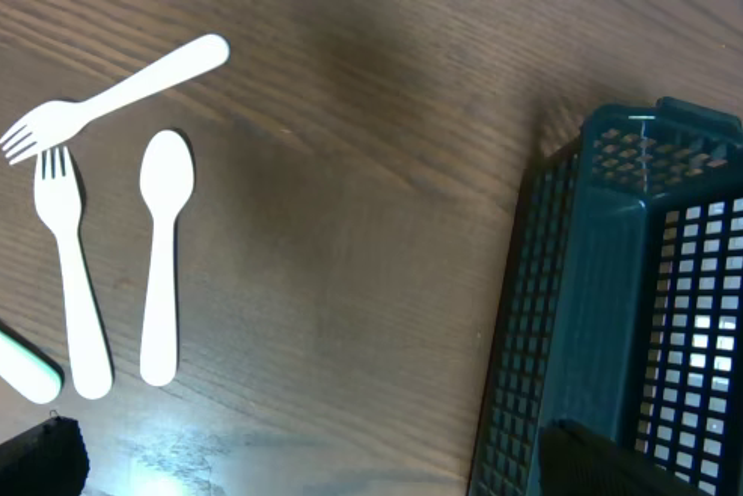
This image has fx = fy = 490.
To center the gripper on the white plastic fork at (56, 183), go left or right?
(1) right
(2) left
2
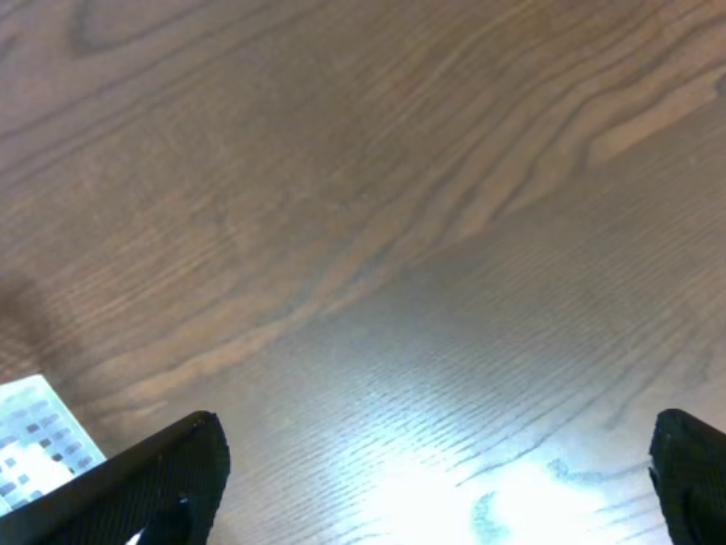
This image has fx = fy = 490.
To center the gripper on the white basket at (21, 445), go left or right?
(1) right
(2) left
2
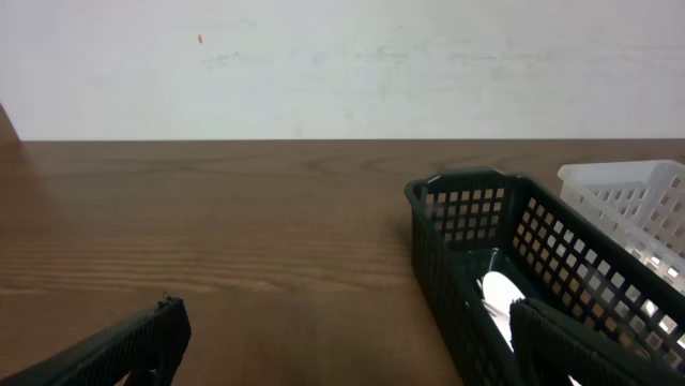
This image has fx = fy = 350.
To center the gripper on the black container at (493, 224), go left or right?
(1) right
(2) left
1
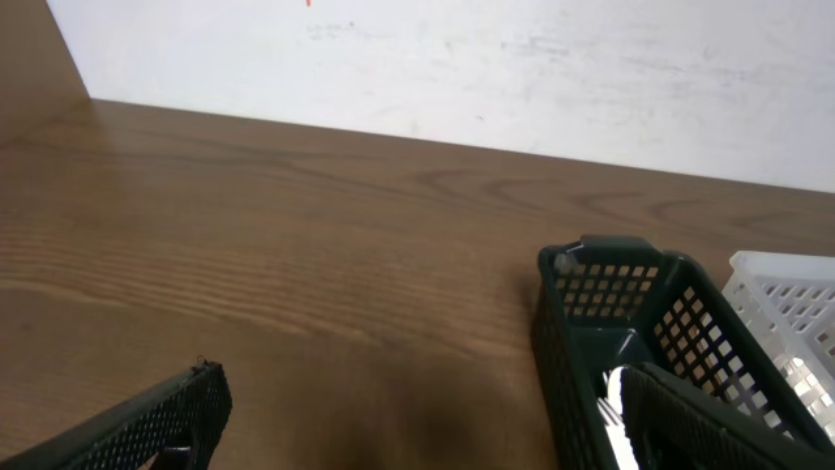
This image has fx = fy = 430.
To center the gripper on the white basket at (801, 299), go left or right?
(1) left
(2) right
2
